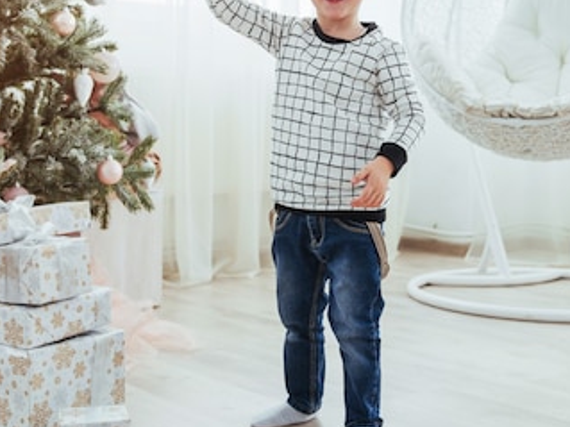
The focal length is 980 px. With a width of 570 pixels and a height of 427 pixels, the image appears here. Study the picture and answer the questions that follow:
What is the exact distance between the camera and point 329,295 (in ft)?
5.49

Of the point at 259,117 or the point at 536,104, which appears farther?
the point at 259,117

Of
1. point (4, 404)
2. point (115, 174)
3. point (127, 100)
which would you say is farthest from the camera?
point (127, 100)

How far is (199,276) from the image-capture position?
10.4 feet

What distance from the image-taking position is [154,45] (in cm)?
307

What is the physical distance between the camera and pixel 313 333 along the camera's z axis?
174 cm

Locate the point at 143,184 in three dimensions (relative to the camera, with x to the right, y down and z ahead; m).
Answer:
(-0.34, -0.07, 2.36)

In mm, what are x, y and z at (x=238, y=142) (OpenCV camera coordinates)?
(-156, -240, 3294)

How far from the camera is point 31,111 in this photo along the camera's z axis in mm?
2086

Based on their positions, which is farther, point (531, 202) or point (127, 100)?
point (531, 202)

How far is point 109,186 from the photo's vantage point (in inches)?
83.4

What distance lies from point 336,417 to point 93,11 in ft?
5.29

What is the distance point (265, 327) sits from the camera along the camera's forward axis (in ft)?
8.32

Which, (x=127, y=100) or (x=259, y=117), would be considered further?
(x=259, y=117)

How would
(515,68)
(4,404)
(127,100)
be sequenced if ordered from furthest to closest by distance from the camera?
1. (515,68)
2. (127,100)
3. (4,404)

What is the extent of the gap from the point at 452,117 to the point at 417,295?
530mm

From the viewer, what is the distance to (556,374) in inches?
82.4

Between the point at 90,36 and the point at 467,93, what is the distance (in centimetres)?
110

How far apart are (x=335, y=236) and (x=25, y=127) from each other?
0.81 m

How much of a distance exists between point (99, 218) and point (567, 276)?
165cm

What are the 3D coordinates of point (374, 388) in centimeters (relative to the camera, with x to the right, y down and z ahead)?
(15, 29, 165)

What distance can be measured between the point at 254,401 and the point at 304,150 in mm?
548

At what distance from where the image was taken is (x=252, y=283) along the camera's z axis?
10.4ft
